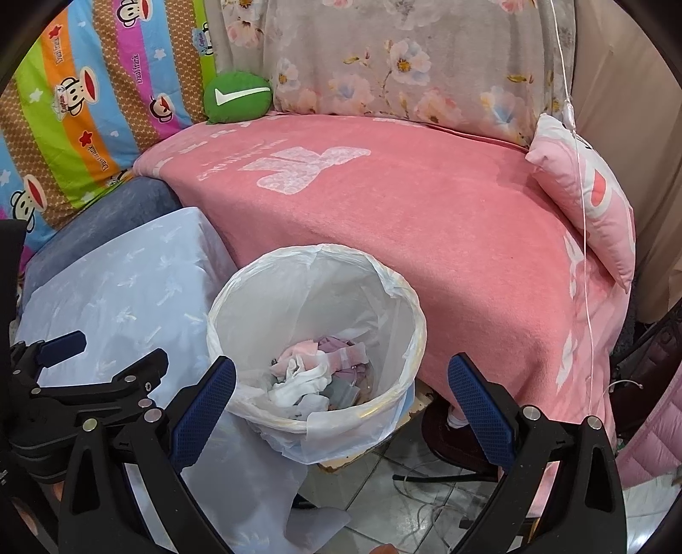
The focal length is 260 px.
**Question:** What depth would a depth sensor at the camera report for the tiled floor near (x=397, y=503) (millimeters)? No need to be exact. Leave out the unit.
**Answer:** 649

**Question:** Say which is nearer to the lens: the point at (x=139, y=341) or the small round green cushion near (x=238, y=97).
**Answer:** point at (x=139, y=341)

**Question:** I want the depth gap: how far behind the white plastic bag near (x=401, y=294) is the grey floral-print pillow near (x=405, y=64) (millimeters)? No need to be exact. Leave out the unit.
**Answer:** 310

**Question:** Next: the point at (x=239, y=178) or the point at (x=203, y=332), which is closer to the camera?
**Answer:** point at (x=203, y=332)

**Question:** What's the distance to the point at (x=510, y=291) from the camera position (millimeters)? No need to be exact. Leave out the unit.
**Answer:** 274

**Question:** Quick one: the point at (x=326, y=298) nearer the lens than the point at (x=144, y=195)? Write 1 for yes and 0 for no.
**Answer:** 1

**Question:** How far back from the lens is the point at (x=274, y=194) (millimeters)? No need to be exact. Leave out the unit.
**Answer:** 432

